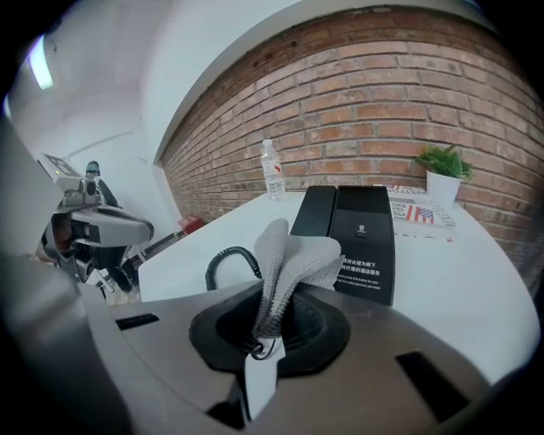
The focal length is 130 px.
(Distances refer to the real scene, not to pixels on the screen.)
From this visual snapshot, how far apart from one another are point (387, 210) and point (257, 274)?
0.640 feet

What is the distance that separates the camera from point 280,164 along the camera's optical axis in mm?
441

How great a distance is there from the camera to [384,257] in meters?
0.098

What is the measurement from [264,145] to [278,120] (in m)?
0.162

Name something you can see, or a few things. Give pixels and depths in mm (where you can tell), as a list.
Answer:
- telephone [362,234]: 124 mm
- cloth [289,258]

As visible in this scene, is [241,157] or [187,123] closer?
[241,157]

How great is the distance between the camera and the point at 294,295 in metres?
0.075

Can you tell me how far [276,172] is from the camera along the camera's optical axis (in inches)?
17.21

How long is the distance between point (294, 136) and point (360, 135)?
0.802 feet

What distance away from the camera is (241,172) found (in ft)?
2.349

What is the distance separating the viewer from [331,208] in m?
0.164

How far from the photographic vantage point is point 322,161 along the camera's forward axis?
1.460 ft

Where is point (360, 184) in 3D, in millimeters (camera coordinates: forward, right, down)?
(400, 312, -114)

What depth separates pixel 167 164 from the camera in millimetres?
1515

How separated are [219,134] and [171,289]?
82.7 cm

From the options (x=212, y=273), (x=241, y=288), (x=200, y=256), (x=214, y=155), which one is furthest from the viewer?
(x=214, y=155)

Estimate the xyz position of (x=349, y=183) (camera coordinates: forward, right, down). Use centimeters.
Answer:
(42.3, 28.0, -12.0)

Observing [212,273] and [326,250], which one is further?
[212,273]
